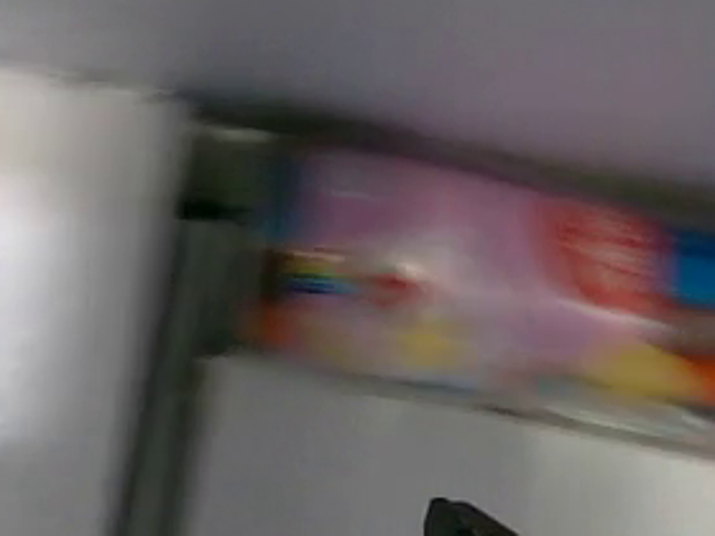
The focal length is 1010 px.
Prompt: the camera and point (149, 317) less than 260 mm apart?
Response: yes

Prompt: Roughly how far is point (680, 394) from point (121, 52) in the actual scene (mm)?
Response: about 112 mm

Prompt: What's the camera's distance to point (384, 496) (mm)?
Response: about 202 mm

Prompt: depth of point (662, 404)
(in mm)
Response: about 185 mm

